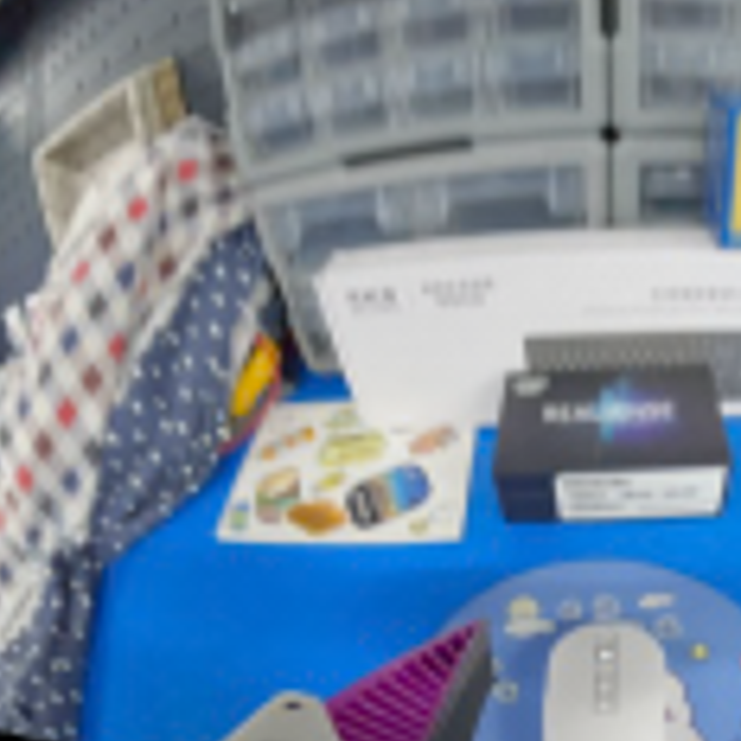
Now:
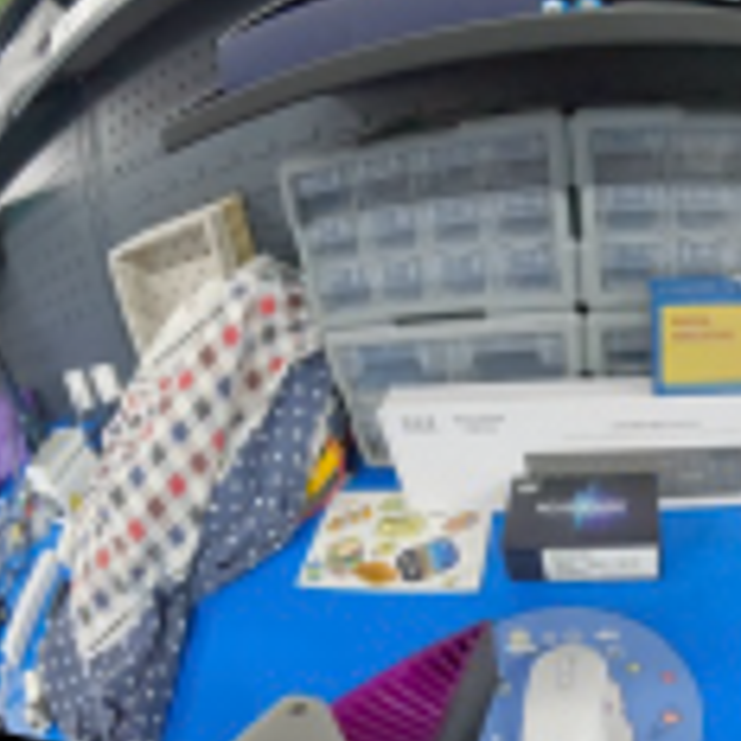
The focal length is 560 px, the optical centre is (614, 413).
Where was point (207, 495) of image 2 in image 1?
[103, 421]
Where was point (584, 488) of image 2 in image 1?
[612, 385]
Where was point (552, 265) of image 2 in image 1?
[572, 69]
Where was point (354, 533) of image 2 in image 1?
[291, 463]
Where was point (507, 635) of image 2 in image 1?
[507, 608]
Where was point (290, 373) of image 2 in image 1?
[210, 252]
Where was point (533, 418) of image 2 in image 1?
[537, 283]
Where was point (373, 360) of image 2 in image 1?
[315, 221]
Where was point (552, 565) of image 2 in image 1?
[568, 497]
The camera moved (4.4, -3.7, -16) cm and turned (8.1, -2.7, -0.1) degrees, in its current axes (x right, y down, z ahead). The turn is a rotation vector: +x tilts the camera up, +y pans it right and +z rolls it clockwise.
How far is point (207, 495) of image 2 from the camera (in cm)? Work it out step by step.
Same point in image 1: (103, 421)
Lens distortion: too large to triangulate
Estimated depth ≈ 46.5 cm
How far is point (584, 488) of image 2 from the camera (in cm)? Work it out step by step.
Same point in image 1: (612, 385)
Lens distortion: small
Without the rotation = (612, 385) rotated by (-8.1, 2.7, 0.1) degrees = (638, 464)
Shift in x = 638 − 584 = 54 px
Pixels from centre = 638 − 614 = 24 px
Depth = (focal length × move right − pixels from centre × move ahead) / shift = (560 × 4.4 − 24 × (-16)) / 54 = (2464 − (-384)) / 54 = 2848 / 54 = 52.7 cm
